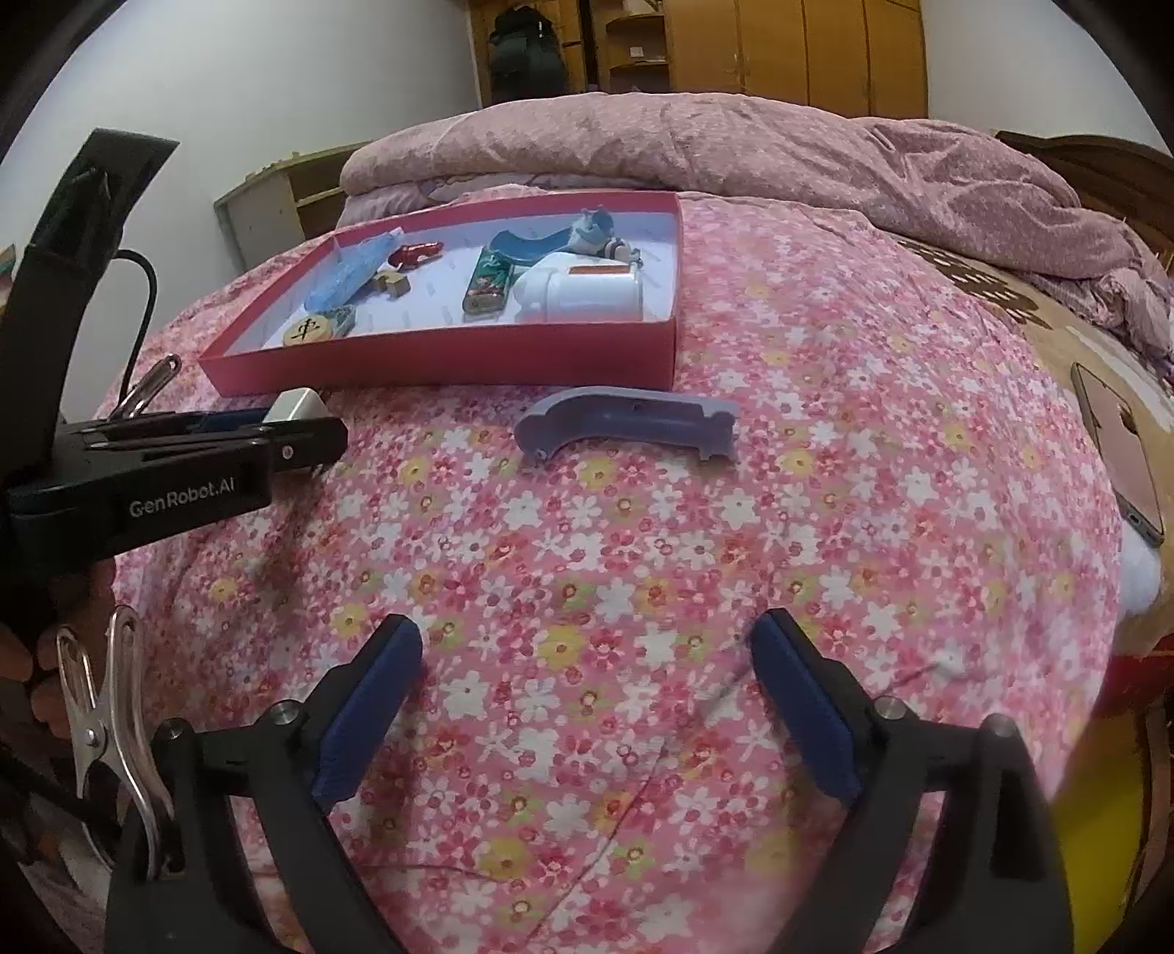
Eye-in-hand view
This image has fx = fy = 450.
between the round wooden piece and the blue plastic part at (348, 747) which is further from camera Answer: The round wooden piece.
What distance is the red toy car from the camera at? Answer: 26.8 cm.
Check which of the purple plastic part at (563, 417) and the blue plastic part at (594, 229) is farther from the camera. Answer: The blue plastic part.
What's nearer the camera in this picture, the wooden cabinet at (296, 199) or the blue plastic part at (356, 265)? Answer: The blue plastic part.
